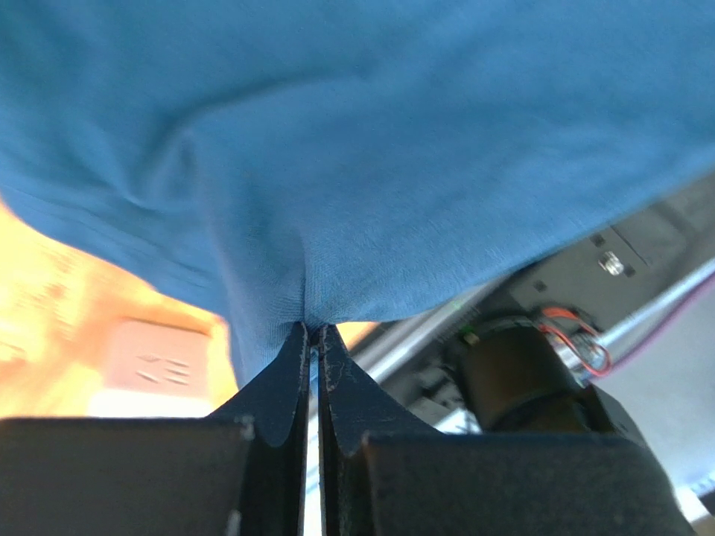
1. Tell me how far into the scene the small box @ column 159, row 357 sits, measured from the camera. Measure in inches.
I'd say 9.6 inches.
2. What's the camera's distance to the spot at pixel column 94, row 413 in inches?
Estimated at 8.6 inches.
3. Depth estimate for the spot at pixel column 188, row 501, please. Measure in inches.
About 1.2 inches from the camera.
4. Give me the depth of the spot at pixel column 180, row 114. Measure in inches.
Maybe 7.6 inches.
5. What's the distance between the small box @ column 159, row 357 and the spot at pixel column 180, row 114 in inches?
Approximately 4.9 inches.
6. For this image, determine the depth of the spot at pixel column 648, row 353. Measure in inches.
Roughly 14.9 inches.
